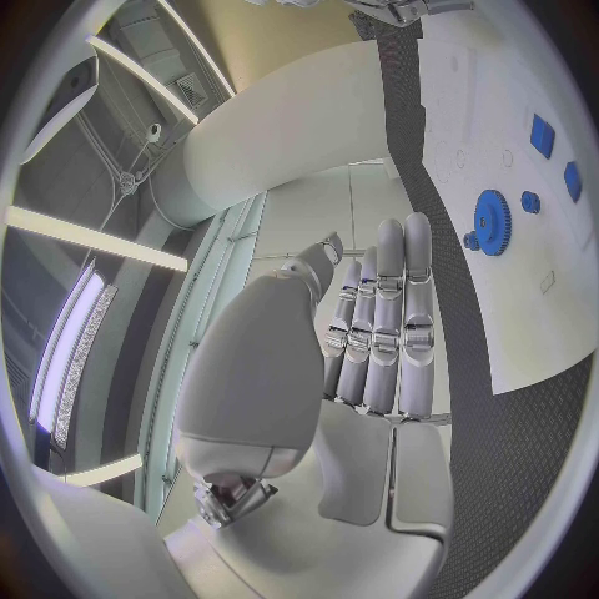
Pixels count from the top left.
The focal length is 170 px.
Estimate the camera's range to the point at (199,141). Answer in cm.
=> 101.1
Estimate the camera's range to the point at (185,243). Answer in cm.
=> 172.1
Estimate the camera's range to the point at (366,166). Answer in cm.
=> 150.3
Estimate the camera's range to the point at (215,231). Answer in cm.
=> 176.3
Estimate the camera's range to the point at (300,156). Answer in cm.
=> 109.1
Estimate the camera's range to the point at (441,391). Answer in cm.
=> 68.4
